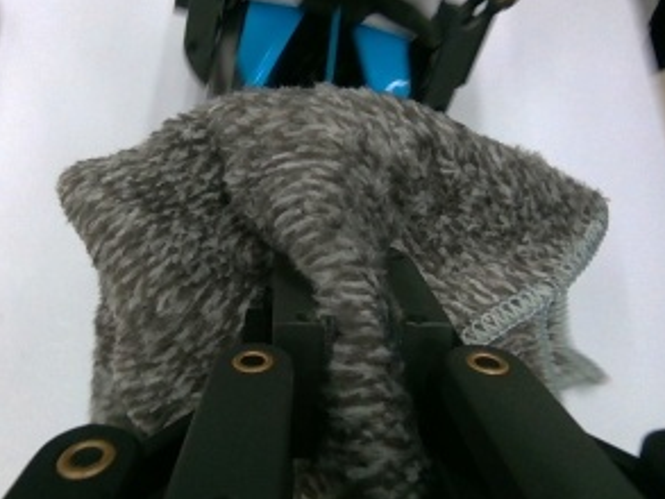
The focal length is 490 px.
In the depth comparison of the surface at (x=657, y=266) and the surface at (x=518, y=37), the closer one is the surface at (x=657, y=266).
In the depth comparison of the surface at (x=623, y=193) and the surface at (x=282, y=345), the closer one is the surface at (x=282, y=345).
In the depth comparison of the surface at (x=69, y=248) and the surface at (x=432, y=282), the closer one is the surface at (x=432, y=282).
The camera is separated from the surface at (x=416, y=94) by 16.0 cm.
